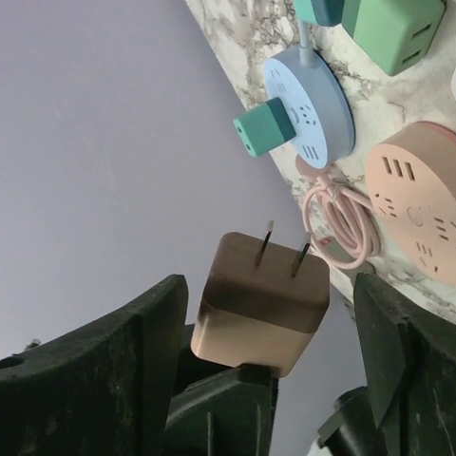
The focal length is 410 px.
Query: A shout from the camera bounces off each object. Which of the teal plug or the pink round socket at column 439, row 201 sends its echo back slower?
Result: The teal plug
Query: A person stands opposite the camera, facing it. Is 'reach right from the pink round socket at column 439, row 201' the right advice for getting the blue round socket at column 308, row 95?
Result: Yes
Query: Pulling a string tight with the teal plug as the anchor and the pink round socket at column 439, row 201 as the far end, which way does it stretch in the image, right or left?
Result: Right
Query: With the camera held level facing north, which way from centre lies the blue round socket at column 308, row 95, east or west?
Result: East
